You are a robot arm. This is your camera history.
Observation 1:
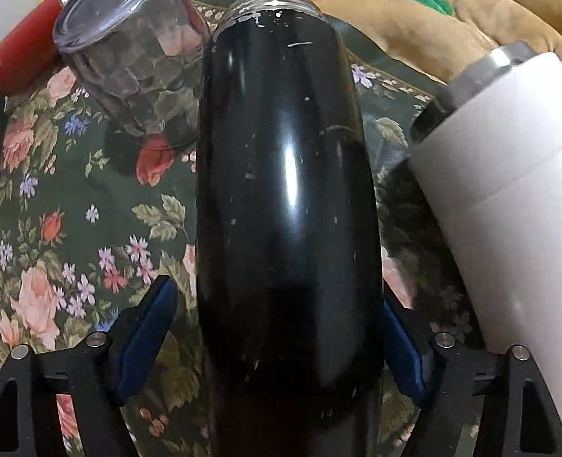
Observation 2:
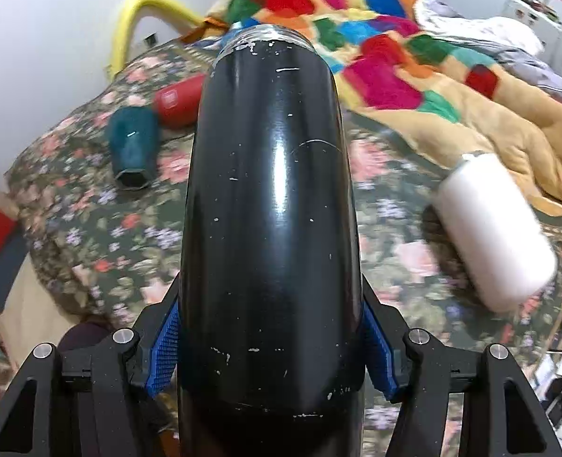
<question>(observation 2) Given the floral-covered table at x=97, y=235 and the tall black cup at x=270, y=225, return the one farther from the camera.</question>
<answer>the floral-covered table</answer>
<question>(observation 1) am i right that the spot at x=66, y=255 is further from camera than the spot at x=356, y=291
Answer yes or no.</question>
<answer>yes</answer>
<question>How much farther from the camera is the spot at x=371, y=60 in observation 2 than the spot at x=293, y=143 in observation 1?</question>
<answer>42.2 cm</answer>
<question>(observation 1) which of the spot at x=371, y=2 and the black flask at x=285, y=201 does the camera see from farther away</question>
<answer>the spot at x=371, y=2</answer>
